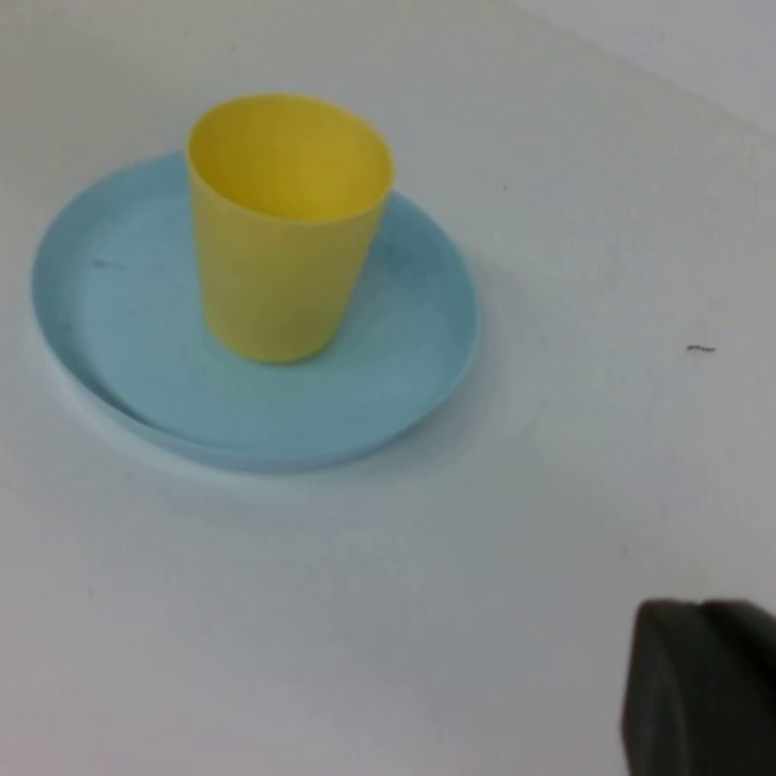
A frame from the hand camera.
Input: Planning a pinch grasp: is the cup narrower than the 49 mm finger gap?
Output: No
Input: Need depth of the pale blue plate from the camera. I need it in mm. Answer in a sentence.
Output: The pale blue plate has a depth from the camera of 400 mm.
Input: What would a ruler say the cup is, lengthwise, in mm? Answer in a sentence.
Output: Tip to tip, the cup measures about 99 mm.
